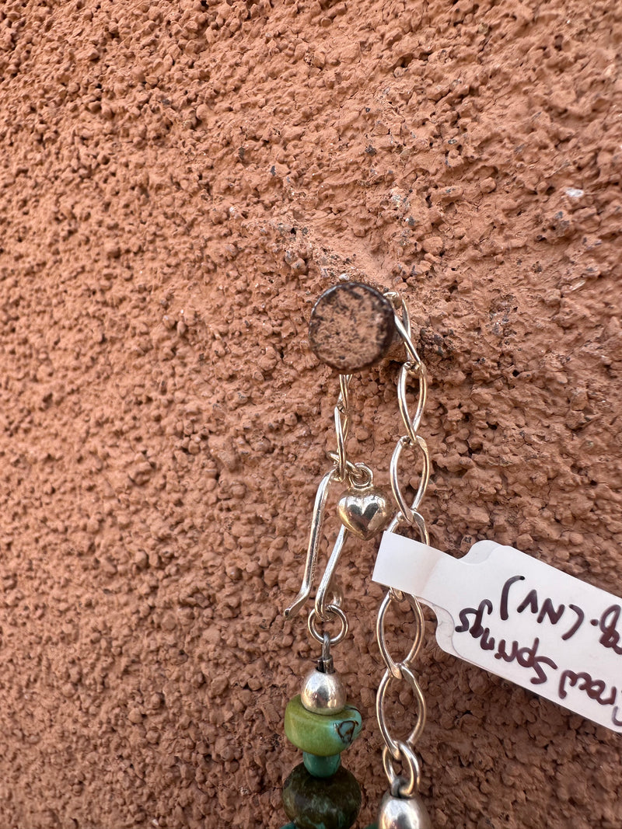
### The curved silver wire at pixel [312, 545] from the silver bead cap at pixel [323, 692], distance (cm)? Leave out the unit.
1.6

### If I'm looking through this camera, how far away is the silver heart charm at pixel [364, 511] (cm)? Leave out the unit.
6.9

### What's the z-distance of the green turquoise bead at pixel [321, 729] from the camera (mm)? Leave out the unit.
70

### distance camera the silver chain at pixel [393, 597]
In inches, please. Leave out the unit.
2.7

